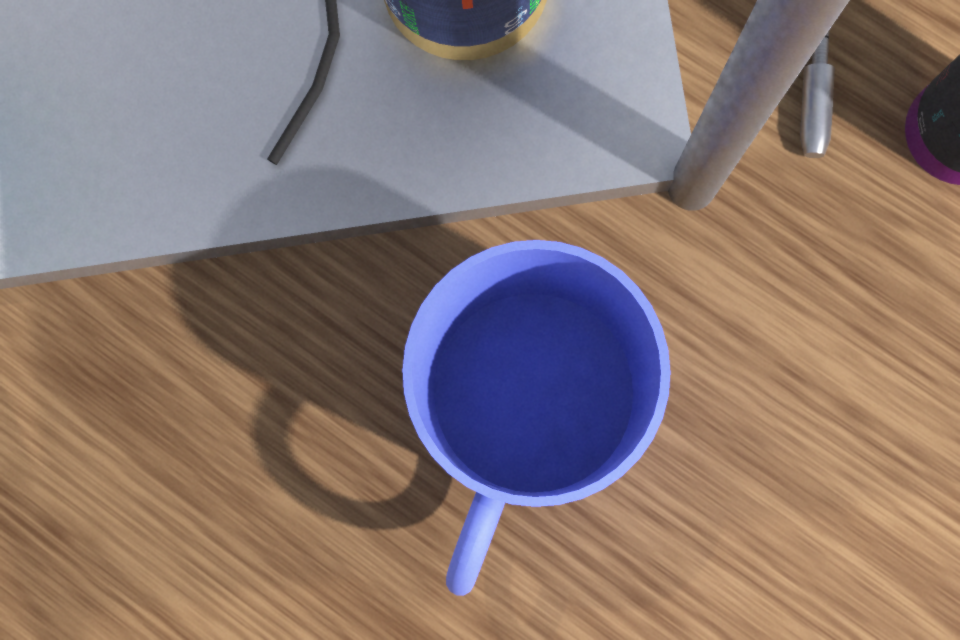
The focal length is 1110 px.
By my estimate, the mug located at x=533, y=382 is 447 millimeters from the camera.
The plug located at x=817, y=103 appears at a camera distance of 450 millimeters.
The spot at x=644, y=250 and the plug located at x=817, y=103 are 91 millimeters apart.
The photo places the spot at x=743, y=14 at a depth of 469 millimeters.
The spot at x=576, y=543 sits 442 millimeters from the camera.
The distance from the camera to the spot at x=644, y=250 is 457 millimeters.
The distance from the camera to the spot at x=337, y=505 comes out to 447 millimeters.
